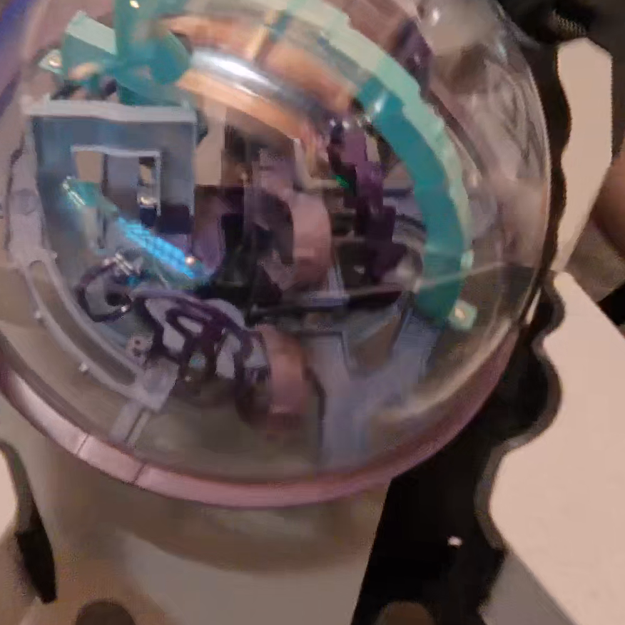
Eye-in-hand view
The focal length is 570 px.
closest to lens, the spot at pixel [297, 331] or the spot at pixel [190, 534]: the spot at pixel [297, 331]
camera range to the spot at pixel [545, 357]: 103 millimeters
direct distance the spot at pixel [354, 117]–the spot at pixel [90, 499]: 145 millimeters
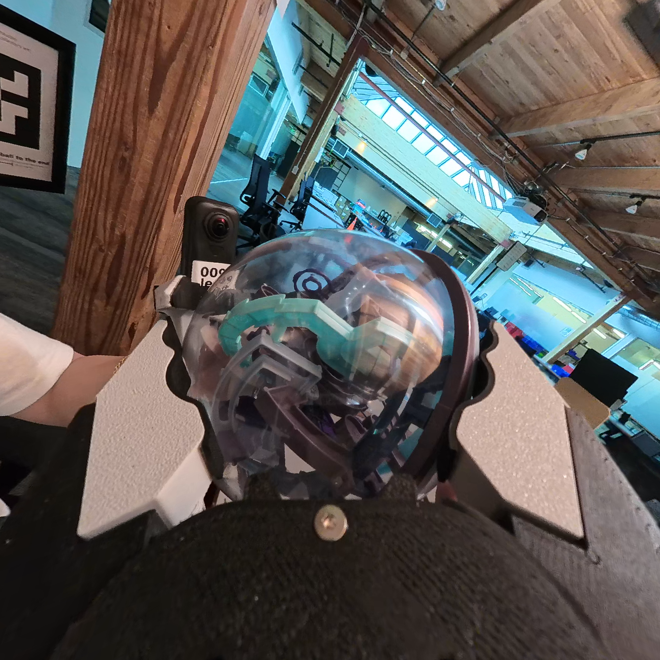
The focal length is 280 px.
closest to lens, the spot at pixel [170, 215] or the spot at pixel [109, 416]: the spot at pixel [109, 416]
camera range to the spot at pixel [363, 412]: 105 millimeters
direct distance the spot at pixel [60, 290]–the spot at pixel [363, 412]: 857 millimeters
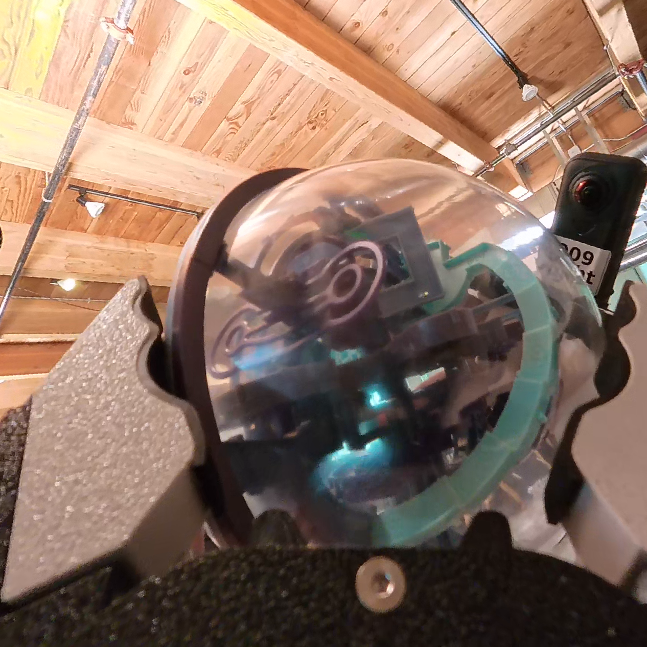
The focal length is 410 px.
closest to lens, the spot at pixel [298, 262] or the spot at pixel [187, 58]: the spot at pixel [298, 262]
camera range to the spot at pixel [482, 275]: 117 millimeters
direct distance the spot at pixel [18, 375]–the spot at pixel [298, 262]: 6091 millimeters
